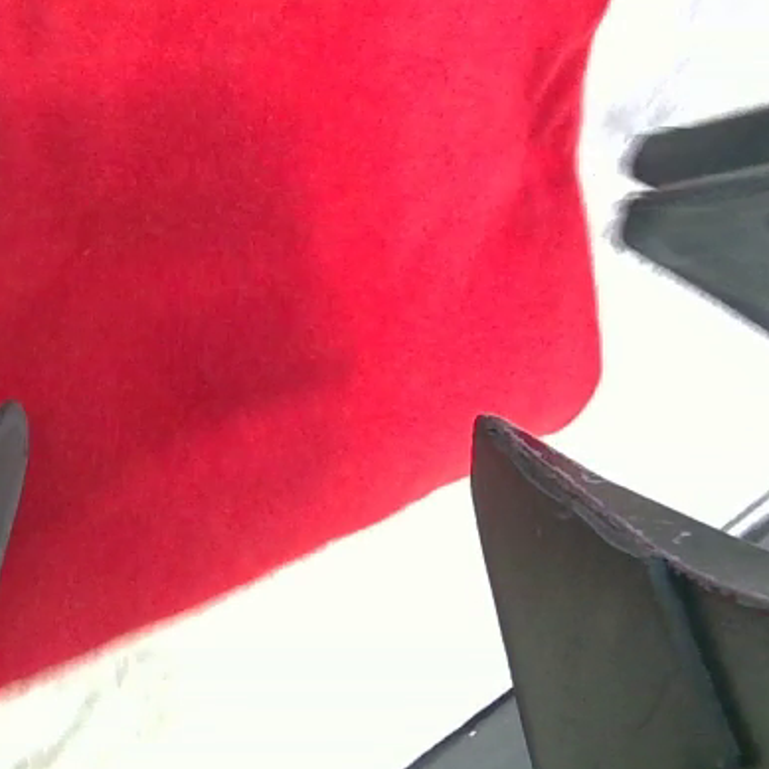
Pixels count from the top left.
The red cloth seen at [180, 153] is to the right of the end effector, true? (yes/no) No
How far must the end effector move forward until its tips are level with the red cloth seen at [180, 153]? 80mm
